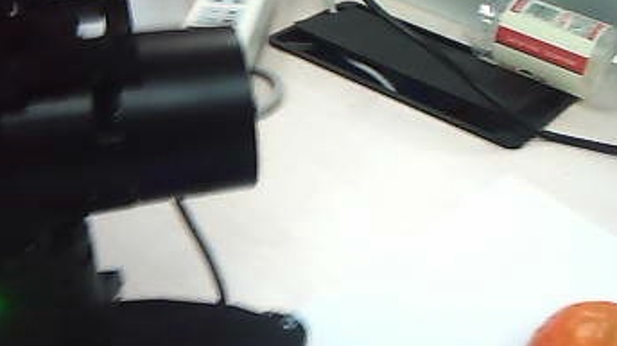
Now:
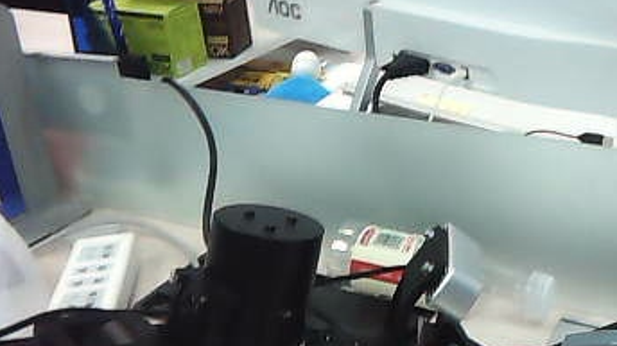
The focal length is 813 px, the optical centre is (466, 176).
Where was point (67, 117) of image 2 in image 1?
out of view
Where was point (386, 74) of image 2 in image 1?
out of view
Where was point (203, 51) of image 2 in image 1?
out of view
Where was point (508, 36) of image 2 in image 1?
out of view
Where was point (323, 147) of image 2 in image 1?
out of view
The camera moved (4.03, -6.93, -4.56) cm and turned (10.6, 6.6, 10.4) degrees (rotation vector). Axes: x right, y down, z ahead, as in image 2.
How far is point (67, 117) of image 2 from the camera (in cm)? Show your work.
Match in image 1: out of view, so can't triangulate
Estimated depth ~ 89.4 cm
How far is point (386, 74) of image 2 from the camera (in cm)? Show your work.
Match in image 1: out of view, so can't triangulate
Estimated depth ~ 85.3 cm
